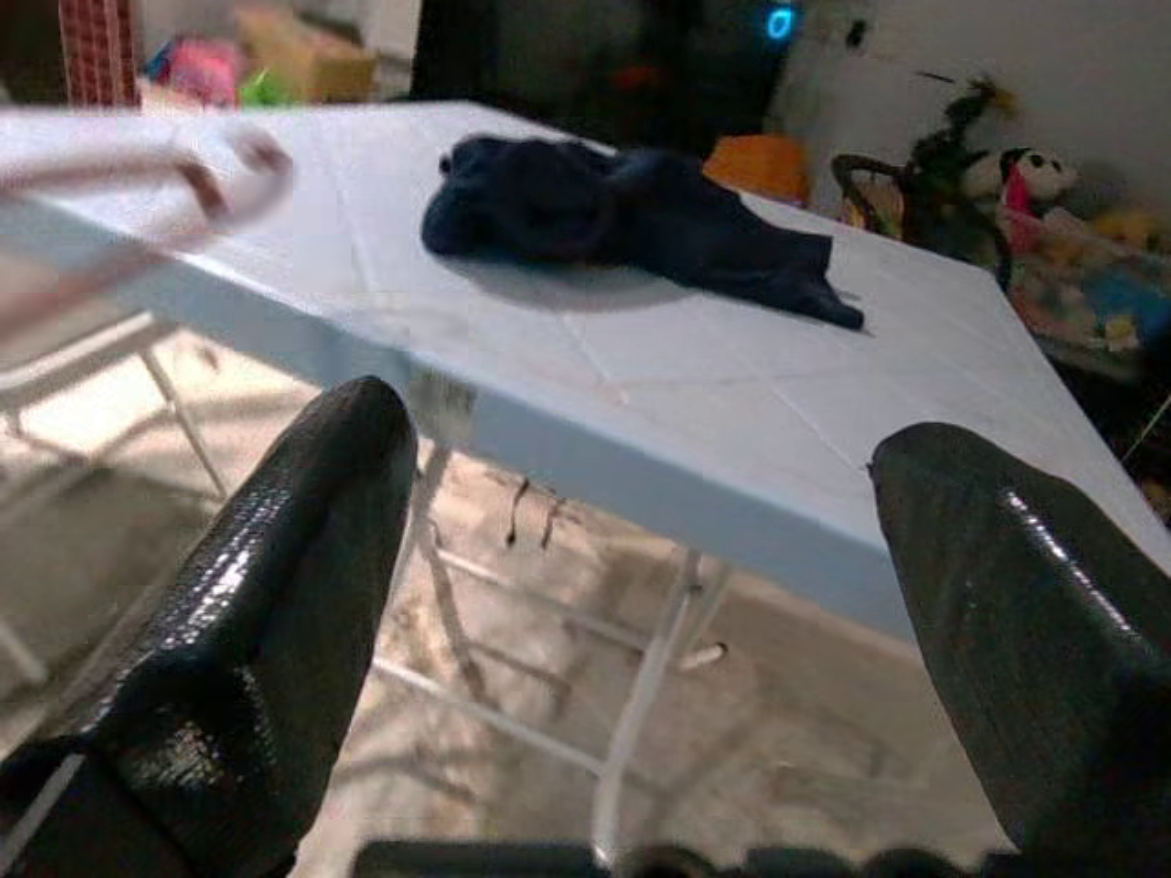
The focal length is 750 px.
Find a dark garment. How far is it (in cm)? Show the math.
Pixel: (624, 213)
Opposite edges: (643, 272), (664, 151)
Size in pixels = sqrt((664 - 643)^2 + (272 - 151)^2) = 123 px
True size: about 8.2 cm
Depth = focal length * true size / size in pixels = 750 * 8.2 / 123 = 50.0 cm
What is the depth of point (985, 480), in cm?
7.9
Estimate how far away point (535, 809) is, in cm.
92.8
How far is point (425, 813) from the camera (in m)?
0.894
